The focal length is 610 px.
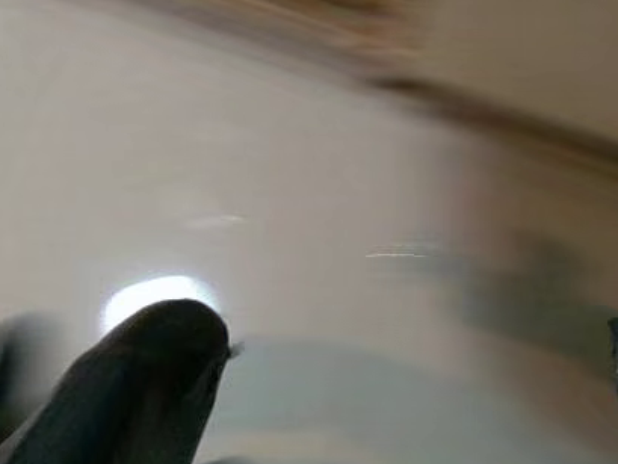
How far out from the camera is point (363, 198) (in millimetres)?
853

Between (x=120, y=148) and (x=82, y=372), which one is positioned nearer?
(x=82, y=372)

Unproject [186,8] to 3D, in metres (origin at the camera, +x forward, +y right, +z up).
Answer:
(0.940, -0.177, 0.325)

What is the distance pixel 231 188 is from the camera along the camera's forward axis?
86.0 cm

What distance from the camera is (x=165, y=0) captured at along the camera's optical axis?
94.5 cm

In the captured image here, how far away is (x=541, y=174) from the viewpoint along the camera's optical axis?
86.3 centimetres

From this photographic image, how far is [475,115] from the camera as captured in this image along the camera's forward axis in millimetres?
887

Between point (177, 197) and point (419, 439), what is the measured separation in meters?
0.464

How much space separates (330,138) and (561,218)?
347mm

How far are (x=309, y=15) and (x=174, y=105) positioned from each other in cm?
23.9

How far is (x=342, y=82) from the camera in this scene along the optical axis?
89.9 centimetres

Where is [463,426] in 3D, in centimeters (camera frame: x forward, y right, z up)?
(80.1, 20.8, -26.4)

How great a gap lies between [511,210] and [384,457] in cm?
38.3

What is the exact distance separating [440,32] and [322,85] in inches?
7.71

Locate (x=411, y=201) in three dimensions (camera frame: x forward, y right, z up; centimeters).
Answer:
(85.2, 14.4, 4.2)

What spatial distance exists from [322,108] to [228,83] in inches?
5.41

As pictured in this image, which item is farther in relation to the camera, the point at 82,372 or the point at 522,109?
the point at 522,109

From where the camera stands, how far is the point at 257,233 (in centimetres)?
84.4

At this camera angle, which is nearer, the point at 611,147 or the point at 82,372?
the point at 82,372

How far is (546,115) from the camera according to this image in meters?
0.854

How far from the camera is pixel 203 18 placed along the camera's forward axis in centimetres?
93.4
